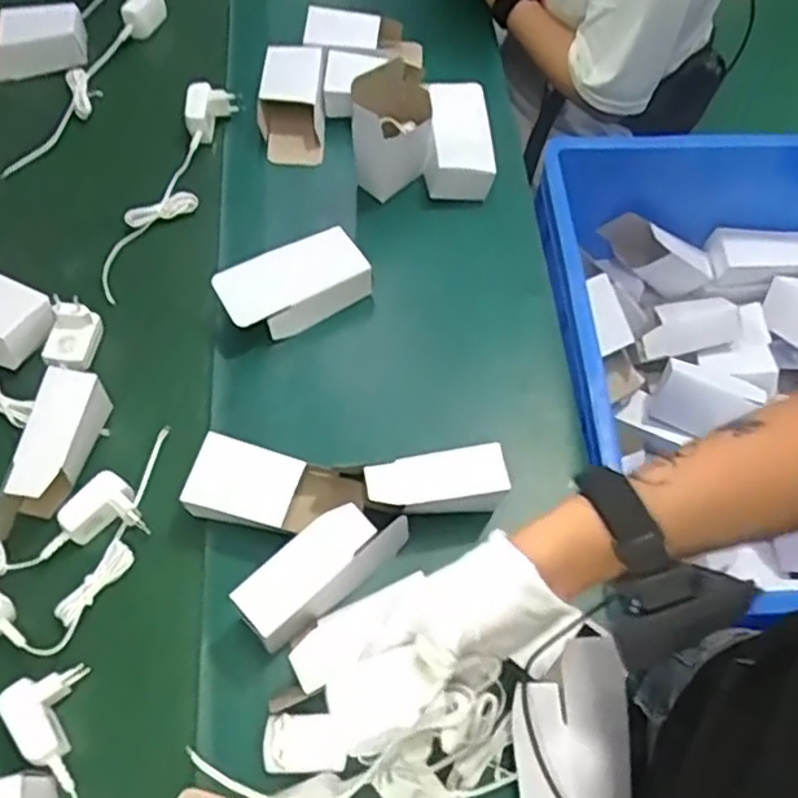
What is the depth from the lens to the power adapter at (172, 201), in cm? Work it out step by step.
Opposite edges: (222, 88), (113, 306)
Real span parallel to the image plane ~ 26.4 cm
Apparent span = sqrt((222 - 113)**2 + (306 - 88)**2) = 244 px
Focal length ~ 750 px
Distance from the camera = focal length * real span / apparent span = 750 * 26.4 / 244 = 81.1 cm
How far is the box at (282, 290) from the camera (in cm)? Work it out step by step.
Opposite edges: (229, 318), (367, 259)
Real span parallel to the image plane ~ 14.8 cm
Apparent span = sqrt((367 - 229)**2 + (318 - 259)**2) = 150 px
Distance from the camera = focal length * real span / apparent span = 750 * 14.8 / 150 = 74.0 cm
